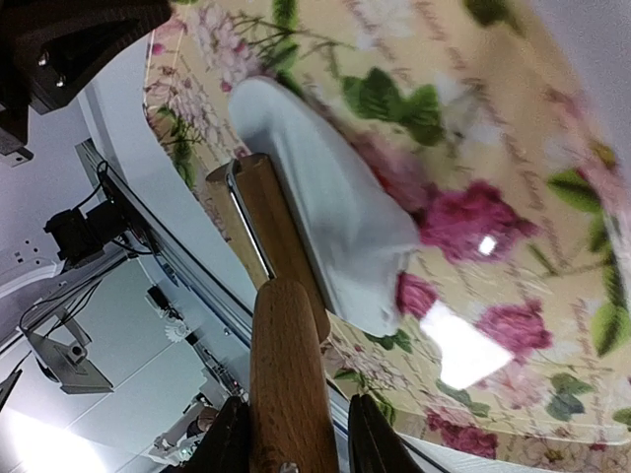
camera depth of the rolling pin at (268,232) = 146 mm
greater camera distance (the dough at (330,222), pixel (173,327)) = pixel (173,327)
